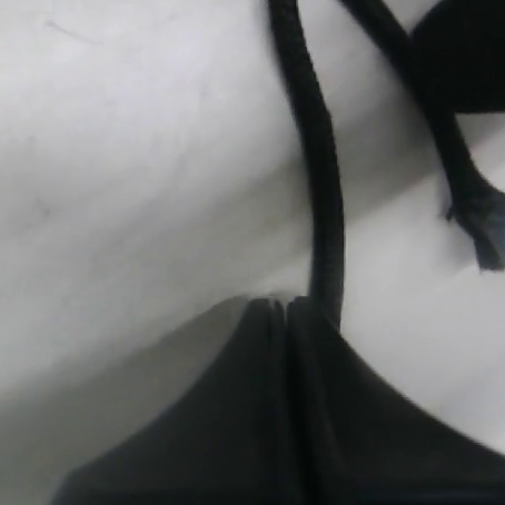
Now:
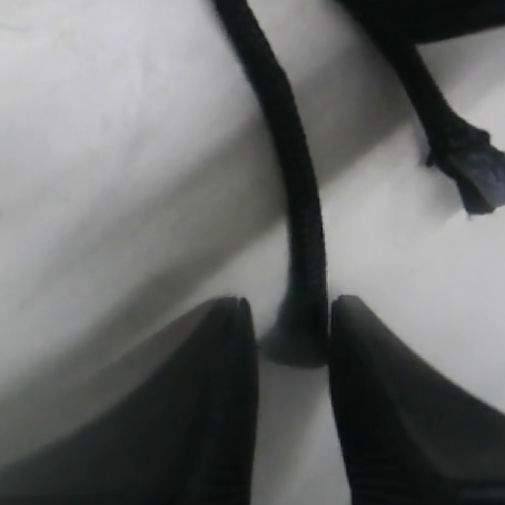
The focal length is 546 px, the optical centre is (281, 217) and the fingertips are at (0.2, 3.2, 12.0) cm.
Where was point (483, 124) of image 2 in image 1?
out of view
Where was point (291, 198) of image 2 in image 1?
[318, 232]
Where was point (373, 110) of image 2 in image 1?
[403, 161]
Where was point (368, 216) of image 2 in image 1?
[387, 259]
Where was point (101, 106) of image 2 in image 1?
[156, 124]
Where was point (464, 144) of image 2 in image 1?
[484, 203]
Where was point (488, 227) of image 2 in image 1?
[497, 284]
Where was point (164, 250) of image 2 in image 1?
[196, 266]
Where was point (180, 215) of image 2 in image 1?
[215, 235]
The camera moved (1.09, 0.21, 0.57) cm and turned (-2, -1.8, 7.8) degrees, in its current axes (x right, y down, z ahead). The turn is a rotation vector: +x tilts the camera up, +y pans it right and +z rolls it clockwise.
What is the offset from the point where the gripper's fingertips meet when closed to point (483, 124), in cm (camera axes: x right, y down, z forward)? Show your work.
Same point in image 1: out of view, so can't triangulate
Depth by eye ≈ 14.1 cm
Right of the camera = (x - centre x) · depth / focal length = (483 - 281) · 14.1 / 546 = 5.2 cm
Down from the camera = (y - centre y) · depth / focal length = (124 - 217) · 14.1 / 546 = -2.4 cm
Offset = (right, down, depth) - fingertips = (5.2, -2.4, 14.1) - (0.2, 3.2, 12.0) = (5.0, -5.6, 2.1) cm
Between the fingers? no
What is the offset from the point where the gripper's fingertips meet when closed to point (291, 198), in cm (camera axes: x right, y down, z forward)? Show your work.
Same point in image 1: (318, 232)
Lens distortion: small
Corrected for the turn = (318, 232) rotated by (2, 1.8, -7.8) degrees = (336, 207)
Shift in x = 336 - 291 = 45 px
Pixels from centre = 336 - 281 = 55 px
Depth = (focal length · move right - pixels from centre · move ahead) / shift = (546 · 1.09 - 55 · 0.57) / 45 = (595.14 - 31.35) / 45 = 563.79 / 45 = 12.5 cm
Right of the camera = (x - centre x) · depth / focal length = (291 - 281) · 12.5 / 546 = 0.2 cm
Down from the camera = (y - centre y) · depth / focal length = (198 - 217) · 12.5 / 546 = -0.4 cm
Offset = (right, down, depth) - fingertips = (0.2, -0.4, 12.5) - (0.2, 3.2, 12.0) = (0.0, -3.6, 0.5) cm
Between the fingers? no
